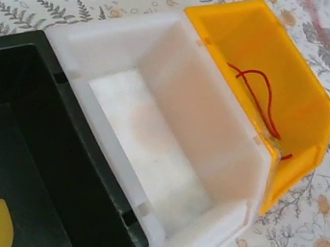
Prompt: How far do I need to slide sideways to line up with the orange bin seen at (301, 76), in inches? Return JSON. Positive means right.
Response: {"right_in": 4}

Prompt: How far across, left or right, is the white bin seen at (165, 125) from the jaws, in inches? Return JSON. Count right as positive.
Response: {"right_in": -1}

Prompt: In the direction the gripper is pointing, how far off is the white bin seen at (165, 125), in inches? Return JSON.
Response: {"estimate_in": 8}

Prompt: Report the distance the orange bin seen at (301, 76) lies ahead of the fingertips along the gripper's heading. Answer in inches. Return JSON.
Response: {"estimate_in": 10}

